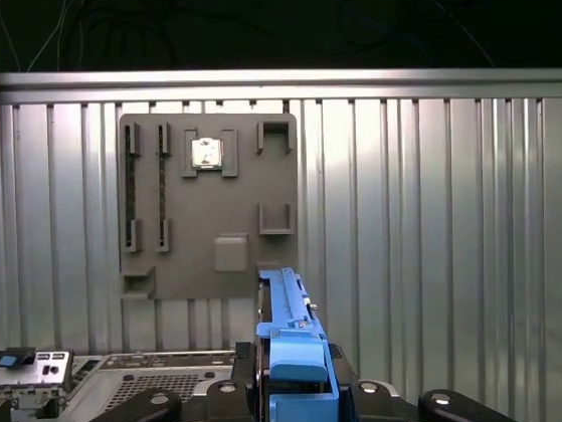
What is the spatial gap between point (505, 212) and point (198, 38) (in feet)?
3.601

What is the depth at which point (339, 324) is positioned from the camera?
1.592ft

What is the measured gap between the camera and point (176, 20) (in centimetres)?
126.3

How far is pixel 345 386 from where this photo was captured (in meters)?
0.120

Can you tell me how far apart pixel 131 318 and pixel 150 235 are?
4.03 inches

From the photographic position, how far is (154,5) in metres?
1.257

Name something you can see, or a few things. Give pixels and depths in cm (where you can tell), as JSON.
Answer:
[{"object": "disk", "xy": [284, 322]}, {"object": "grey fixture plate", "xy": [209, 202], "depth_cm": 46.1}]

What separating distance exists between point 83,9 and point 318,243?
1.237 m

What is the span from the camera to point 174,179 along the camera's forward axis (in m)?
0.457

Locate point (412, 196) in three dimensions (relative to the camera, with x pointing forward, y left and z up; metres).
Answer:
(0.491, -0.160, 0.018)

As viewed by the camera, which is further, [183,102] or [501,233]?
[501,233]

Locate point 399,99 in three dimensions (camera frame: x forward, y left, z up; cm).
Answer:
(48.9, -14.5, 13.6)

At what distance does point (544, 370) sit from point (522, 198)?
21.9 cm

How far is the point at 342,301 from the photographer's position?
486mm

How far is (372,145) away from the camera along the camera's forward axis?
48.5 cm

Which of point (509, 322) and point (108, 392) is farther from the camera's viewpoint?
point (509, 322)

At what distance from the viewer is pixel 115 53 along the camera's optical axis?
1.255 meters
